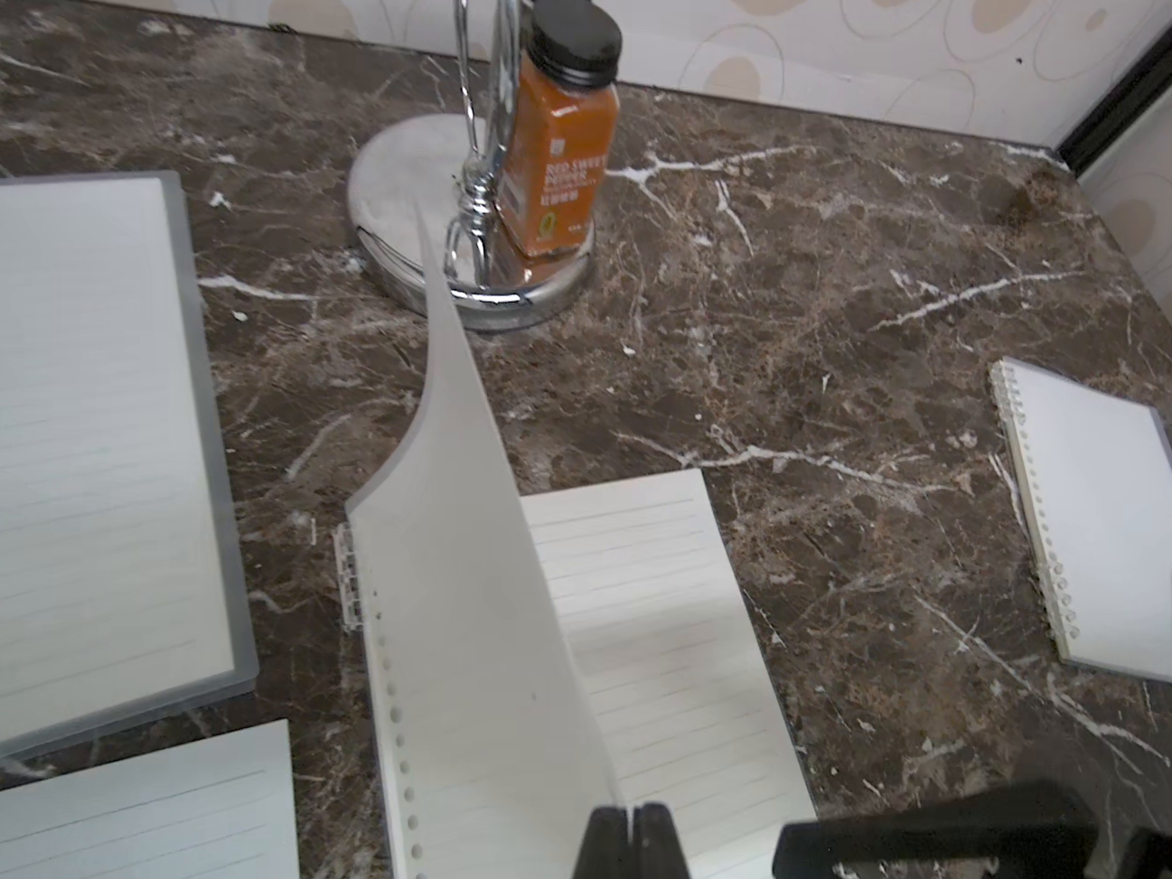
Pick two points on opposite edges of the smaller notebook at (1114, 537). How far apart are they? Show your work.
Physical size ≈ 20.3 cm
Opposite edges: (1078, 384), (1148, 677)
Size in the image = √((1148 - 1078)² + (677 - 384)²) = 301 px
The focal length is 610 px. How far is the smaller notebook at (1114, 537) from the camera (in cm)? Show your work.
Distance = focal length · physical size / size in the image = 610 · 20.3 / 301 = 41.1 cm
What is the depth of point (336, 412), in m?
0.30
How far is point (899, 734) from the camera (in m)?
0.31
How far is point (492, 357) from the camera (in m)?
0.34
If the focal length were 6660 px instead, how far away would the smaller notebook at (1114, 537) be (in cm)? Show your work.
Distance = focal length · physical size / size in the image = 6660 · 20.3 / 301 = 449.2 cm
